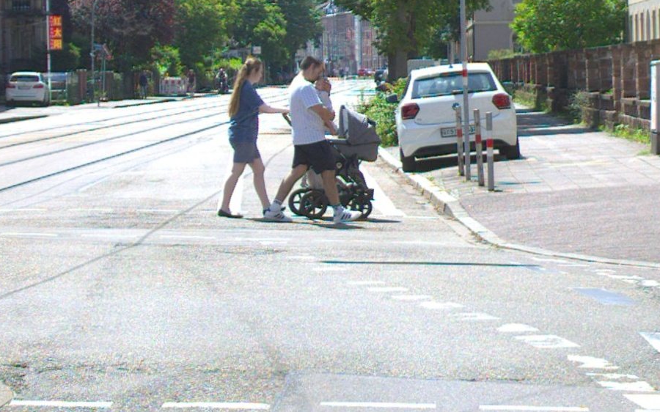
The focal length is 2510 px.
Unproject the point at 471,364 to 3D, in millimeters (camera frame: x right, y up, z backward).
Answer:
(728, -807, -12914)

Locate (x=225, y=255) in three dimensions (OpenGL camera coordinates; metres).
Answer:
(-0.84, -0.40, -20.37)

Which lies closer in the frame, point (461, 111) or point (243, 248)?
point (243, 248)

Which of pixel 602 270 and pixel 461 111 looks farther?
pixel 461 111

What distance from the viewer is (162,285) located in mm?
17370

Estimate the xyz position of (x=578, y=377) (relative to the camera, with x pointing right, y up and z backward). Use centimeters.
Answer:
(122, -84, -1234)

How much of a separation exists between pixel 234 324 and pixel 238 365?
197 cm

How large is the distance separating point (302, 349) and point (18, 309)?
9.13 ft

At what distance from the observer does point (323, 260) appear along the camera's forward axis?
785 inches

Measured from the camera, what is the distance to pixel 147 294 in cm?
1682

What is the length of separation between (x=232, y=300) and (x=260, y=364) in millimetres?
3576

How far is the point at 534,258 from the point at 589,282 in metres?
2.71

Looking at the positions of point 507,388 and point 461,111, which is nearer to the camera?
point 507,388

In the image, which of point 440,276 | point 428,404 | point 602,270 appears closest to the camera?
point 428,404

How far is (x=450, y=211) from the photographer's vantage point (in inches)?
1077

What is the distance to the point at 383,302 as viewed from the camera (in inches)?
628

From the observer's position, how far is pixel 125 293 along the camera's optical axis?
16.9 meters

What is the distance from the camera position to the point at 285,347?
13458 mm

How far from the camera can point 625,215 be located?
79.9ft

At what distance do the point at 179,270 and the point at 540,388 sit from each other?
706 centimetres

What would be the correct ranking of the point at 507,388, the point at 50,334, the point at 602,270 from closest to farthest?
the point at 507,388
the point at 50,334
the point at 602,270

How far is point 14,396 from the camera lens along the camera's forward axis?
38.2ft

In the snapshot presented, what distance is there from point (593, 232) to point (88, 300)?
7947 millimetres
